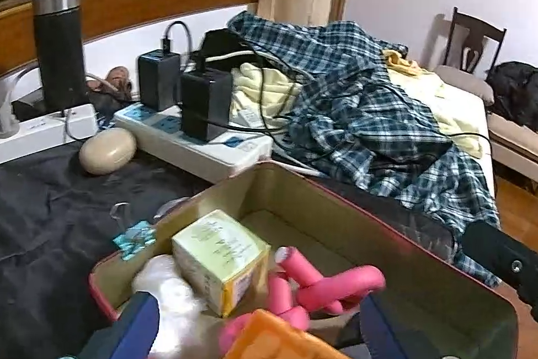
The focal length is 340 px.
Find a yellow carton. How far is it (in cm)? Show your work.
Position in the image: (220, 259)
Edges: (190, 284), (254, 233)
Span in the image = √((254 - 190)² + (284 - 233)²) = 82 px
Physical span ≈ 5.5 cm
Distance from the camera = focal length × physical span / span in the image = 340 × 5.5 / 82 = 22.8 cm
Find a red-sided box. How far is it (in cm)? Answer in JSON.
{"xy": [461, 280], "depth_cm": 20.5}
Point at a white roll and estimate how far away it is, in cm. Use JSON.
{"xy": [171, 297], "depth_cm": 20.8}
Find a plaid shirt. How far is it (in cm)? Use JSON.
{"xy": [370, 115], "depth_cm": 43.0}
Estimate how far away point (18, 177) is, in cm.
31.8
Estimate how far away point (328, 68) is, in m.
0.589
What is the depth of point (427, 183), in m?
0.369
